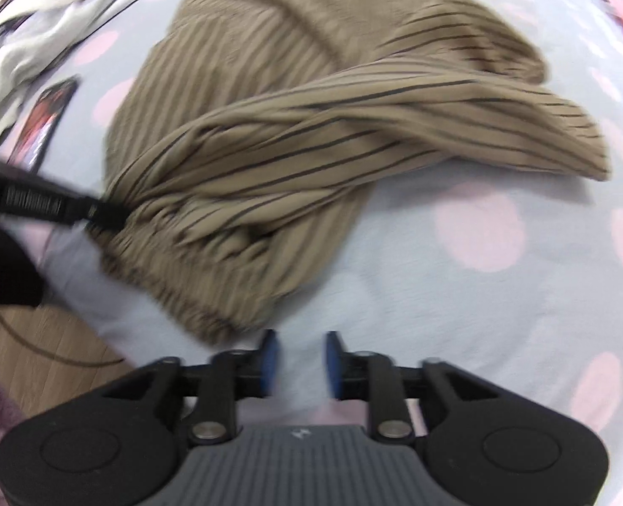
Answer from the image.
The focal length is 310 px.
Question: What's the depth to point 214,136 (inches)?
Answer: ~6.5 inches.

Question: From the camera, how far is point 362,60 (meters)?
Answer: ~0.233 meters.

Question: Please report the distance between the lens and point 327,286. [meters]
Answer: ~0.189 meters.

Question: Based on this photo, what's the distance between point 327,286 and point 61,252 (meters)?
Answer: ~0.222 meters.

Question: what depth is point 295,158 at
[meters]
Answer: ~0.175 meters.

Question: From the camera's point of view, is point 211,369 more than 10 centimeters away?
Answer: No.

